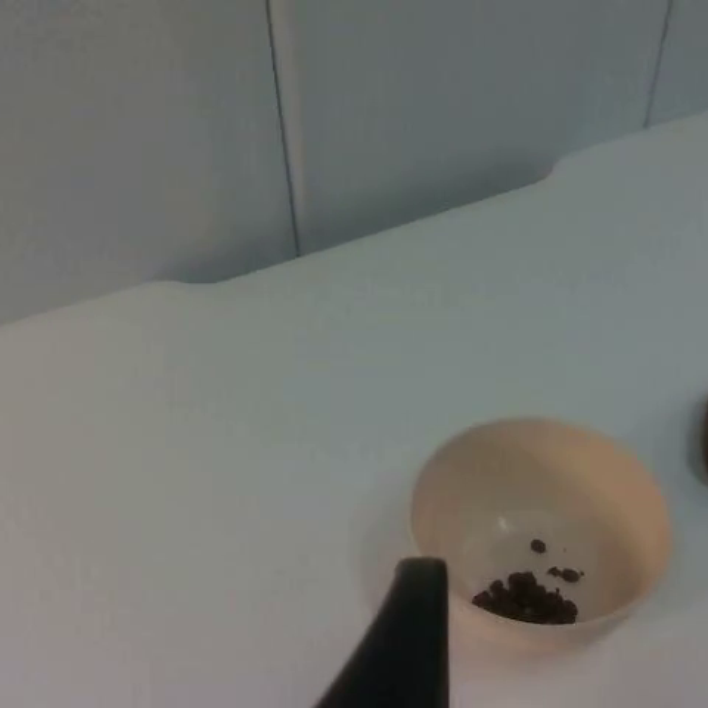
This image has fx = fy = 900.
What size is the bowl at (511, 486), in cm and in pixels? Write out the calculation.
Actual span ~ 14.2 cm
Opposite edges: (412, 532), (670, 532)
Span in pixels = 670 - 412 = 258 px
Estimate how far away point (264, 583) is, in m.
0.546
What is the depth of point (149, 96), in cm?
66.2
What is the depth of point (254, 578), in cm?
54.8
